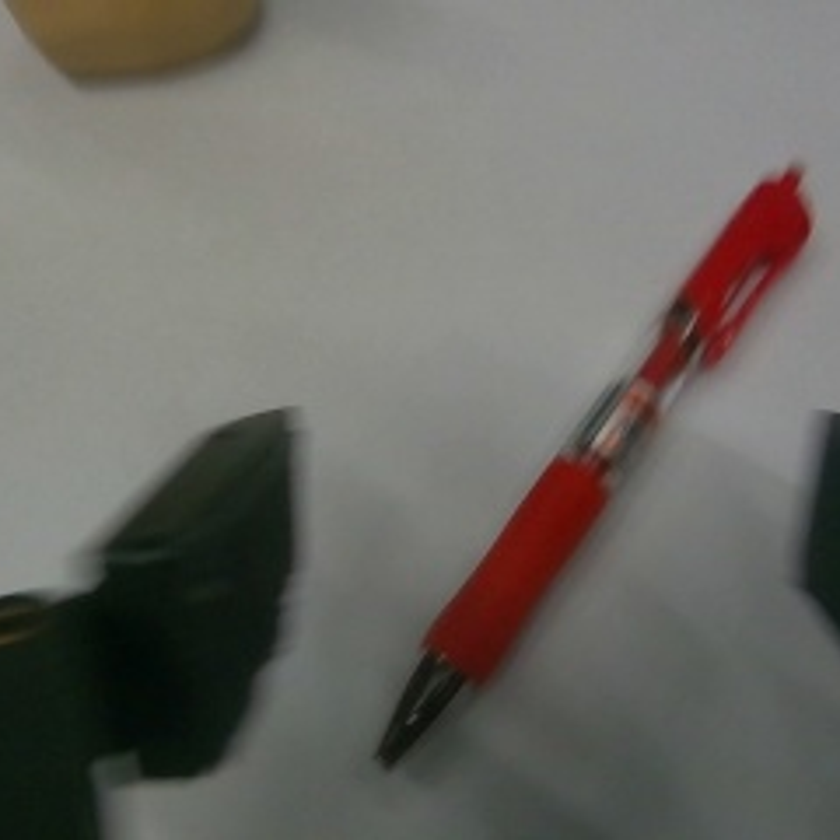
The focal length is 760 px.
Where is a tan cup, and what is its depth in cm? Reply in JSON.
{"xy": [103, 36], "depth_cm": 20.1}
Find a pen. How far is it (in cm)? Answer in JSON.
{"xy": [474, 635], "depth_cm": 11.2}
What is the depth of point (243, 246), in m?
0.17
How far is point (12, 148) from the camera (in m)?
0.20
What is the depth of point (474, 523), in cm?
13.3
